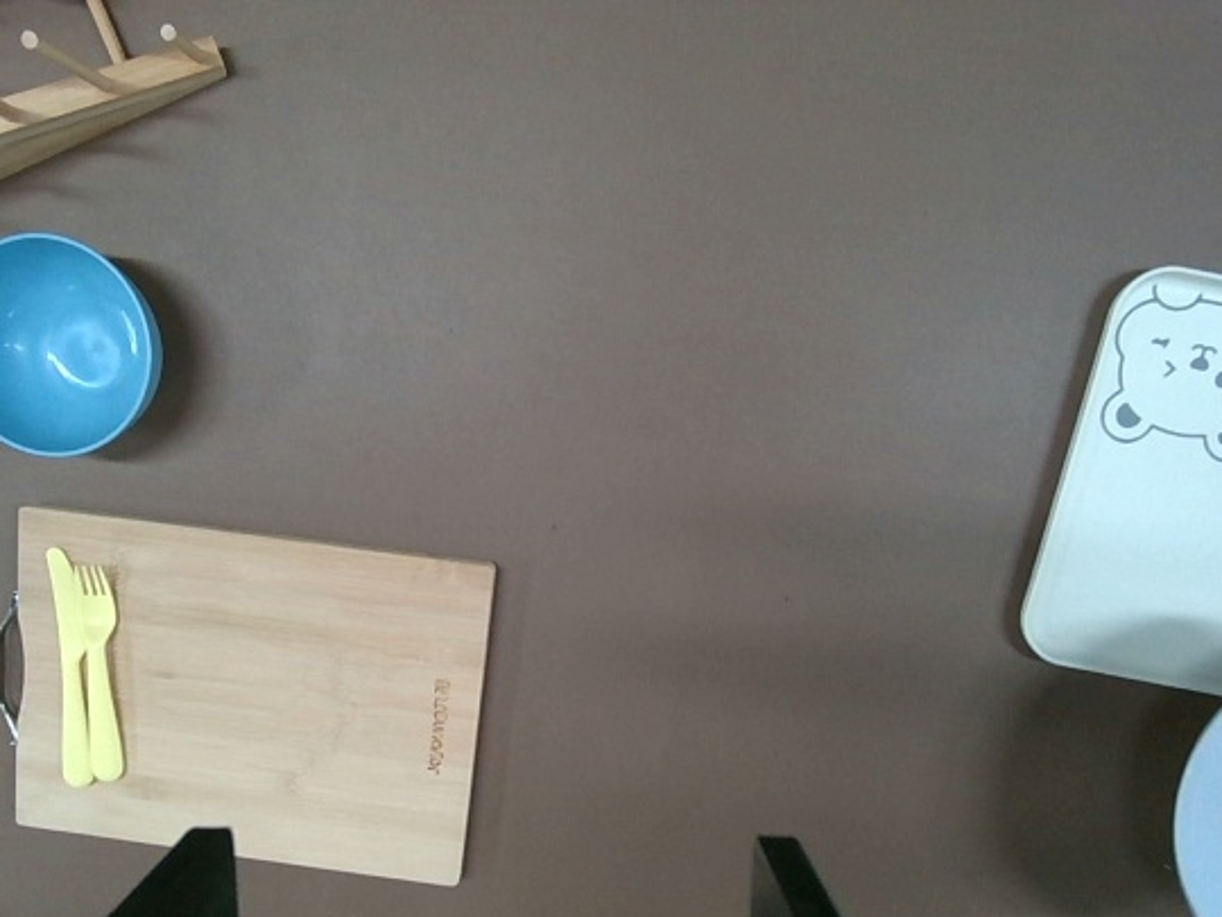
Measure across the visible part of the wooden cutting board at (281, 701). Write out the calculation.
Physical size ≈ 32.5 cm
Opposite edges: (25, 670), (476, 725)
Size in the image = √((476 − 25)² + (725 − 670)²) = 454 px
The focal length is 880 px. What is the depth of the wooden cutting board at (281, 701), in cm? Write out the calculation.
Distance = focal length × physical size ÷ size in the image = 880 × 32.5 ÷ 454 = 63.0 cm
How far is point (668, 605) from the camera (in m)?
0.608
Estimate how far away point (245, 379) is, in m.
0.591
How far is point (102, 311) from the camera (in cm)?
56.9
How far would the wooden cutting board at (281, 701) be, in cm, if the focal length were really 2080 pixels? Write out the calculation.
Distance = focal length × physical size ÷ size in the image = 2080 × 32.5 ÷ 454 = 148.9 cm
